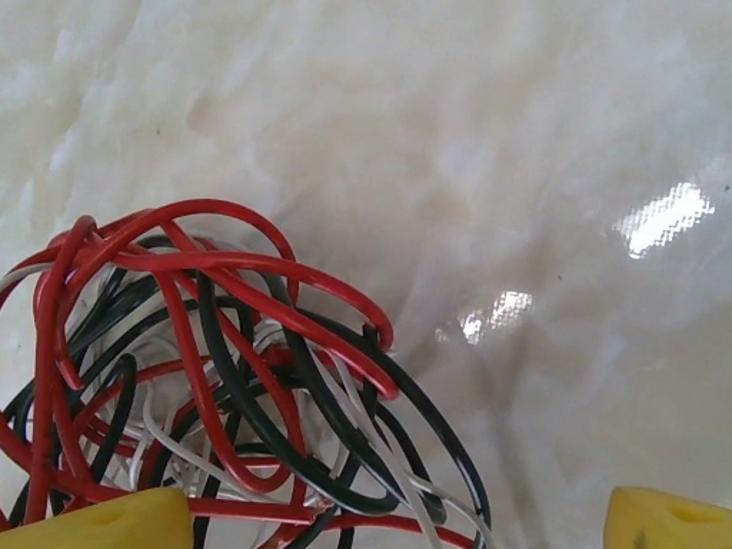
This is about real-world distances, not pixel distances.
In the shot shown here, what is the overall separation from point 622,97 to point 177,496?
128mm

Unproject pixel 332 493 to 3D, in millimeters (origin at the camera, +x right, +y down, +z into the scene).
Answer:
(-7, 47, 117)

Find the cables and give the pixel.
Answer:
(210, 385)

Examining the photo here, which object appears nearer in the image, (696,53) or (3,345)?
(696,53)

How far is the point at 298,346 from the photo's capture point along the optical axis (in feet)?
0.399

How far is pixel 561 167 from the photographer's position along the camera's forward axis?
0.138 meters

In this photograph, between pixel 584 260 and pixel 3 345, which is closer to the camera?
pixel 584 260

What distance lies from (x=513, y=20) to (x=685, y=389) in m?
0.100

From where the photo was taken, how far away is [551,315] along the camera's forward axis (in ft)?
0.454

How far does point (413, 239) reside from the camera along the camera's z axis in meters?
0.150

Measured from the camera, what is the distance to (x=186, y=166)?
6.84 inches

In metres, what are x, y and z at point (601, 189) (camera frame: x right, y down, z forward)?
(0.057, -0.021, 0.135)

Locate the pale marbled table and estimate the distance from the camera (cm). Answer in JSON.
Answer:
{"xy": [552, 83], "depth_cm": 13.9}

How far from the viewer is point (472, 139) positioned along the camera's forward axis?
0.477 feet

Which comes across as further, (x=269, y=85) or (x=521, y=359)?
(x=269, y=85)

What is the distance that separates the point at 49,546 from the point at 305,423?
9.2 cm

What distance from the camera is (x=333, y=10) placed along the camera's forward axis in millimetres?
158

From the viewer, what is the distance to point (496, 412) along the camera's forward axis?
143 millimetres

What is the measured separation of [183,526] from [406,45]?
12.5 cm
